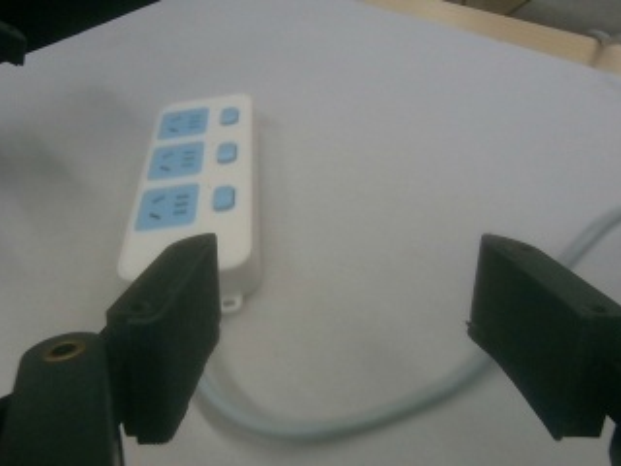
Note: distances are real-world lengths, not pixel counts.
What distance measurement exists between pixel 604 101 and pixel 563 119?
4.1cm

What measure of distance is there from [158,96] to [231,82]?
0.07 metres

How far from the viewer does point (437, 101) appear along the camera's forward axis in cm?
33.4

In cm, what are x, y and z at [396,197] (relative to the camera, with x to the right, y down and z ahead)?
(5.5, -2.3, 27.1)

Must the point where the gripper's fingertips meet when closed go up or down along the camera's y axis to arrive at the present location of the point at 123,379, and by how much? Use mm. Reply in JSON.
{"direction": "down", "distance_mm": 17}

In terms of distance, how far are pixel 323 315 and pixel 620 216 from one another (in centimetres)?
17.5

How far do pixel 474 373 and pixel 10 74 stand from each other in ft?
1.67

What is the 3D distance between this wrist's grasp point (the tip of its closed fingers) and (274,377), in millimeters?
111

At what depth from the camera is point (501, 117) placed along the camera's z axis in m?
0.31

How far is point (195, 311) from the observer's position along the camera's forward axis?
0.270 ft

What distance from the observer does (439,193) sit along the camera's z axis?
10.58 inches

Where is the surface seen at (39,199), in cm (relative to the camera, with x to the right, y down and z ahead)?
(-19.5, -2.4, 30.1)

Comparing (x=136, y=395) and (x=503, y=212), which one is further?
(x=503, y=212)

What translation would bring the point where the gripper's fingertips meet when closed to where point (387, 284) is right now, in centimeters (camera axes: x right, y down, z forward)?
(3.3, 2.1, 11.7)

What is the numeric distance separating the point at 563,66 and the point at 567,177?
0.14m

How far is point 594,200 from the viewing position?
0.830ft

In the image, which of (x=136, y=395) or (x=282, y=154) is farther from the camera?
(x=282, y=154)

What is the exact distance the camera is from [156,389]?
68 millimetres

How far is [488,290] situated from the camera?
93 mm

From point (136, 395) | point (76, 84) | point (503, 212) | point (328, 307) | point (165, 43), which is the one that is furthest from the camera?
point (165, 43)

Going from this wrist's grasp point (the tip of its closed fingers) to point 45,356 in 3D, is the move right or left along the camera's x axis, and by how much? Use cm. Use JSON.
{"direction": "left", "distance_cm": 4.9}

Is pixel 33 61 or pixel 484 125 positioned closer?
pixel 484 125

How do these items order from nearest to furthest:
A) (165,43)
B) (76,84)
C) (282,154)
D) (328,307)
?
(328,307) < (282,154) < (76,84) < (165,43)

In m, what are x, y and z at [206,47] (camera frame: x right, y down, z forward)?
(-0.107, -0.191, 0.433)

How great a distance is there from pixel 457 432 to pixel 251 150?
0.631ft

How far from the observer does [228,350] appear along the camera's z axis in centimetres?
21.2

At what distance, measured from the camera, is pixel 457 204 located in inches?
10.27
